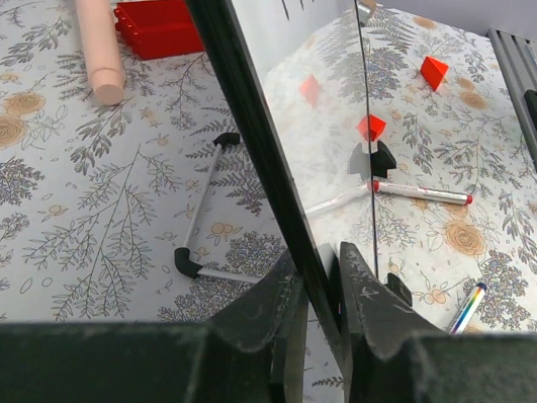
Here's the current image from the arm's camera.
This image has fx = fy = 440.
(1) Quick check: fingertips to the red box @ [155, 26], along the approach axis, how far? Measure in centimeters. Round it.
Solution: roughly 34 cm
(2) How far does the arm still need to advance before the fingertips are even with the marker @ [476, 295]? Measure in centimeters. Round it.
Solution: roughly 9 cm
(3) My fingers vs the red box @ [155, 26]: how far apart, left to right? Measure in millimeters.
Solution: 179 mm left
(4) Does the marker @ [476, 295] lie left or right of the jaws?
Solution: right
